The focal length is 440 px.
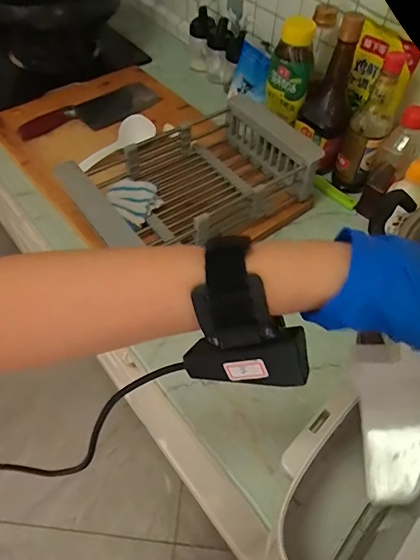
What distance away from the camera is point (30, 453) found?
1.322m

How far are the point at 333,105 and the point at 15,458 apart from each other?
1.287 m

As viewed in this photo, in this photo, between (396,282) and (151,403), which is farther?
(151,403)

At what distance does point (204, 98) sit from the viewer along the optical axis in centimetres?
112.8

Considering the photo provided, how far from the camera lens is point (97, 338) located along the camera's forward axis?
24.3cm

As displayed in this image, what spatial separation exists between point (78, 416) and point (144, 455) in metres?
0.245

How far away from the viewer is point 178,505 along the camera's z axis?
1221 millimetres

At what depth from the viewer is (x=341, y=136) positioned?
0.757 metres

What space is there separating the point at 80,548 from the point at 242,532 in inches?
18.78

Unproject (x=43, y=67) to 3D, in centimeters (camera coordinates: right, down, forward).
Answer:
(-39.3, -50.2, 103.0)

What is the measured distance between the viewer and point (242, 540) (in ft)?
3.309

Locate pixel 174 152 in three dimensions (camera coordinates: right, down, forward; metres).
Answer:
(-0.061, -0.220, 0.751)

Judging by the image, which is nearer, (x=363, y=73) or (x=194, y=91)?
(x=363, y=73)

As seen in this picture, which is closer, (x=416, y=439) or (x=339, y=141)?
(x=416, y=439)

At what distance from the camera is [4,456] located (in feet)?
4.316

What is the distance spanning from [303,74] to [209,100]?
462 mm

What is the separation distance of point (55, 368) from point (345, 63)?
1197 mm

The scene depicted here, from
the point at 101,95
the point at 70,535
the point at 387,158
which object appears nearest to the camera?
the point at 387,158

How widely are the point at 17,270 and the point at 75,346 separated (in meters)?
0.051

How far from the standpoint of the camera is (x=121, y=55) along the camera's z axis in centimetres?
107.5

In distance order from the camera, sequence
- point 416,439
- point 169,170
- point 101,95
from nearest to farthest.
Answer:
point 416,439 < point 169,170 < point 101,95

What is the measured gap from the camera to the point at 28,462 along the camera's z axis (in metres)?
1.306

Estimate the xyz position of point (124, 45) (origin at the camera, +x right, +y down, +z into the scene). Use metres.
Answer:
(-0.208, -0.568, 1.057)
